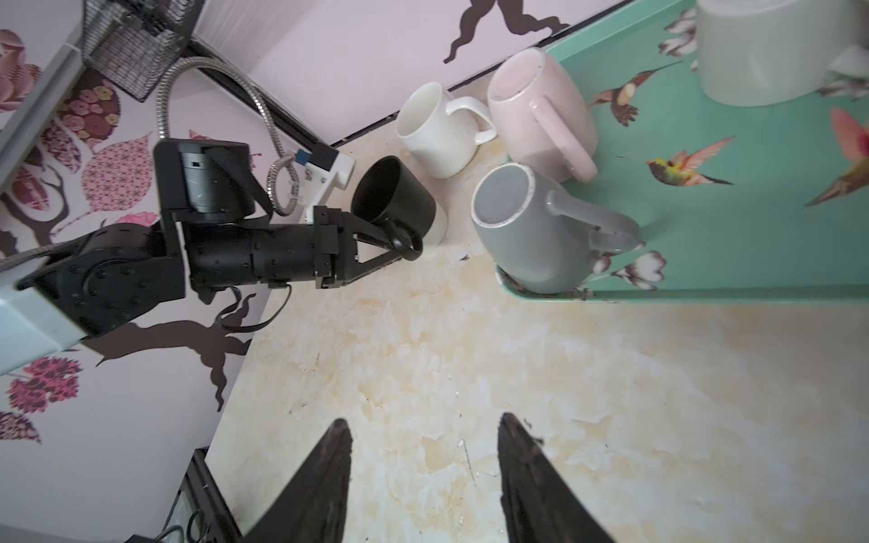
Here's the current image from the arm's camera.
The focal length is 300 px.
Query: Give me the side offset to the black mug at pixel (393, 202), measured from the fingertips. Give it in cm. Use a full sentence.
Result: Compared with the fingertips, the black mug at pixel (393, 202) sits off to the side by 3 cm to the left.
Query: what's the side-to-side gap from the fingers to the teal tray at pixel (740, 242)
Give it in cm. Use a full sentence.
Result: I need to move sideways to line up with the teal tray at pixel (740, 242), and the move is 22 cm to the right.
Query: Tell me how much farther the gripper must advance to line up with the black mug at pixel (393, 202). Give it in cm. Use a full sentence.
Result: To be level with the black mug at pixel (393, 202), the gripper must still advance 27 cm.
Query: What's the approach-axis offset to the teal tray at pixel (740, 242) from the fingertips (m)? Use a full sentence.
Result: In the pointing direction, the distance still to close between the jaws and the teal tray at pixel (740, 242) is 0.12 m.
